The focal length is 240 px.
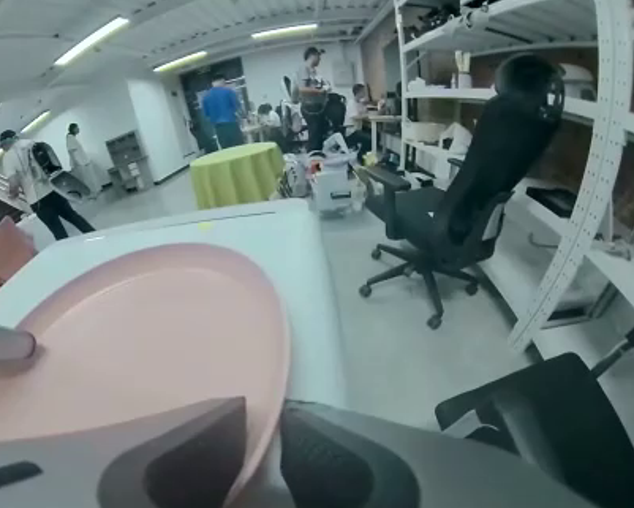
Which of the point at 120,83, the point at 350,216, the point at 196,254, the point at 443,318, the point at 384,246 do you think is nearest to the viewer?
the point at 196,254

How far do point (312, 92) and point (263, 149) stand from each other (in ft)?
6.852

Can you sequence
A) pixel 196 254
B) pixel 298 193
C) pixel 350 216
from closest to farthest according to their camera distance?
pixel 196 254
pixel 350 216
pixel 298 193

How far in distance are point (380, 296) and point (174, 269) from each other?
1317mm

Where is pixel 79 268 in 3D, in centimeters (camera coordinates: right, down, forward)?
(-35.0, 1.2, 24.6)

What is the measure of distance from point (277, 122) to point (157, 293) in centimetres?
565.7

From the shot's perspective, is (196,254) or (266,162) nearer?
(196,254)

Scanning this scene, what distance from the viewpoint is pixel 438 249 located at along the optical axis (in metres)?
0.968

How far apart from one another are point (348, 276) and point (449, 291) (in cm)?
61.7

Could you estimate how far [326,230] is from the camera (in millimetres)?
2030

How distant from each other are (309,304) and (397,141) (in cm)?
498.5

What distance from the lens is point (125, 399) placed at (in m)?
0.094

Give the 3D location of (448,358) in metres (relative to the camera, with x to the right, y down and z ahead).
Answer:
(0.630, 0.463, 1.025)

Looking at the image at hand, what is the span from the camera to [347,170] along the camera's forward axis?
6.486ft

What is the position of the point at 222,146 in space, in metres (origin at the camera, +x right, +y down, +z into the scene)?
(-1.363, -1.668, 3.287)

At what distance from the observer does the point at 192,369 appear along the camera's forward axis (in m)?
0.111

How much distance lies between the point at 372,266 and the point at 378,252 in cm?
11.8

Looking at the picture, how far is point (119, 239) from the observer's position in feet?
1.030

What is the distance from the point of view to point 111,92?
10.811 feet

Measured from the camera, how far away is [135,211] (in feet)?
10.464

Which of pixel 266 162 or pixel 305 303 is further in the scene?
pixel 266 162

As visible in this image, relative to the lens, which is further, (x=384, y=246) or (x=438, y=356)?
(x=384, y=246)

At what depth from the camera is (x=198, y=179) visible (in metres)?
1.369
